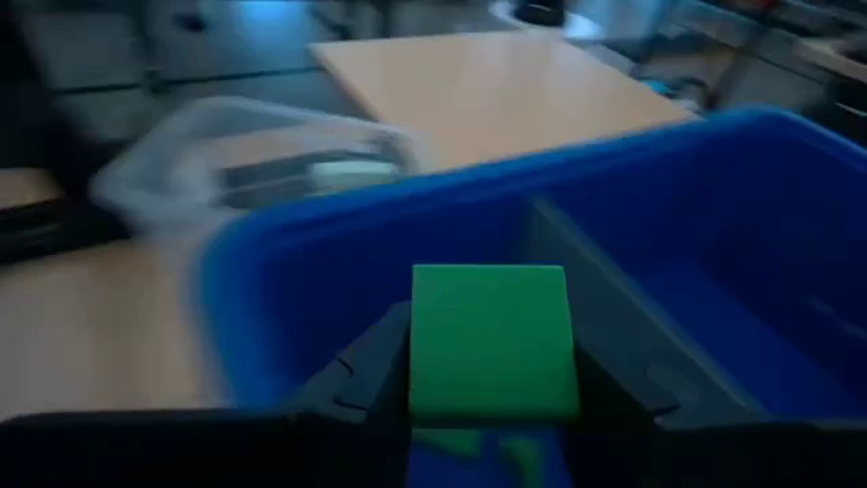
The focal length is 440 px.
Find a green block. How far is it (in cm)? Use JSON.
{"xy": [492, 361], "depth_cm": 7.9}
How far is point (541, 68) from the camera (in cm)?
106.9
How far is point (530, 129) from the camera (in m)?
0.832
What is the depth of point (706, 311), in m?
0.497
